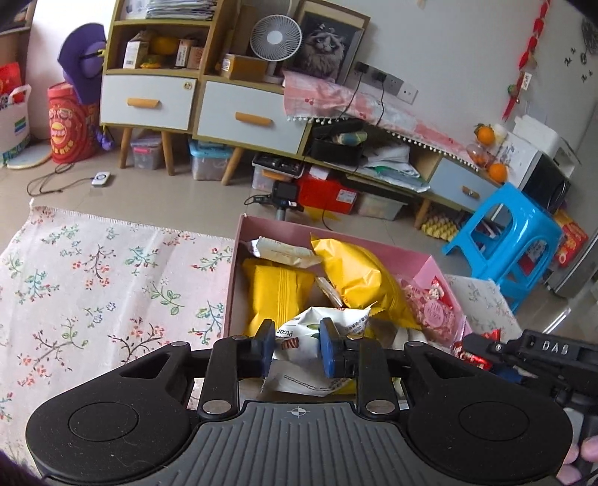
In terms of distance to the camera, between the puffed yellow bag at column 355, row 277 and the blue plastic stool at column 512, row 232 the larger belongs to the blue plastic stool.
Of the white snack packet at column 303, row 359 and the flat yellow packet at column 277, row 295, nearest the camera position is the white snack packet.
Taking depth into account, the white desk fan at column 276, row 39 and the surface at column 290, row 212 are 65 cm apart.
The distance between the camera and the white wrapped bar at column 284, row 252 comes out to 25 cm.
